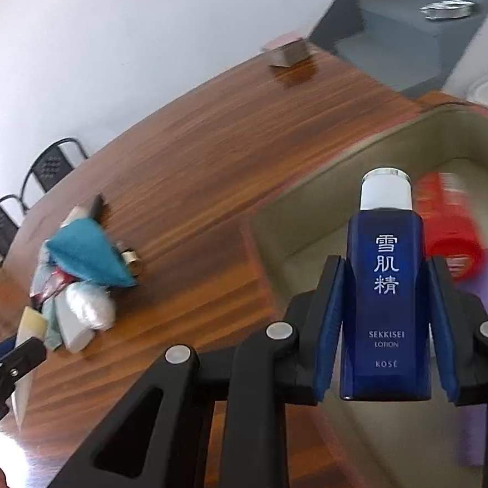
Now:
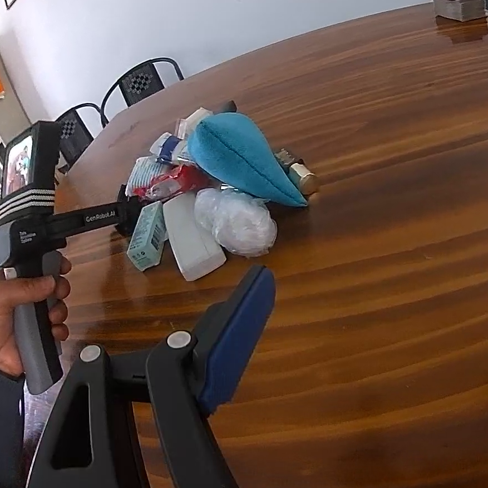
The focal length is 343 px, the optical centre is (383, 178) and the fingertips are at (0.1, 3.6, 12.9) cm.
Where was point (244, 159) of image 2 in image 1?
[81, 261]
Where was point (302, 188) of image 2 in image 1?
[131, 271]
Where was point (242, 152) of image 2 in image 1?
[79, 256]
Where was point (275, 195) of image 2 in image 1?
[111, 281]
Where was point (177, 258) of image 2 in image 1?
[66, 338]
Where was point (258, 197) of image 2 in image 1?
[102, 285]
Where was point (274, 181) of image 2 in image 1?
[106, 271]
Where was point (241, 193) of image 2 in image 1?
[89, 284]
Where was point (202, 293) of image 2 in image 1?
[86, 360]
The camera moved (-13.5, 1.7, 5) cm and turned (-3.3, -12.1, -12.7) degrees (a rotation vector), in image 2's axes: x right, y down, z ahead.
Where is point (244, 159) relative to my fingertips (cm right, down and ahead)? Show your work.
Same point in image 1: (81, 261)
Lens distortion: too large to triangulate
Estimated depth ≈ 23.6 cm
Right of the camera ≈ -10.1 cm
Down from the camera ≈ -1.4 cm
Offset = (right, down, depth) - fingertips = (-10.1, -1.4, 23.6) - (0.1, 3.6, 12.9) = (-10.2, -5.0, 10.7) cm
Between the fingers? no
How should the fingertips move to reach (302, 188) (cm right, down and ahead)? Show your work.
Same point in image 1: (131, 271)
Lens distortion: too large to triangulate
Estimated depth ≈ 26.4 cm
Right of the camera = (x - centre x) · depth / focal length = (302 - 383) · 26.4 / 343 = -6.2 cm
Down from the camera = (y - centre y) · depth / focal length = (188 - 178) · 26.4 / 343 = 0.8 cm
Offset = (right, down, depth) - fingertips = (-6.2, 0.8, 26.4) - (0.1, 3.6, 12.9) = (-6.3, -2.8, 13.5) cm
Between the fingers? no
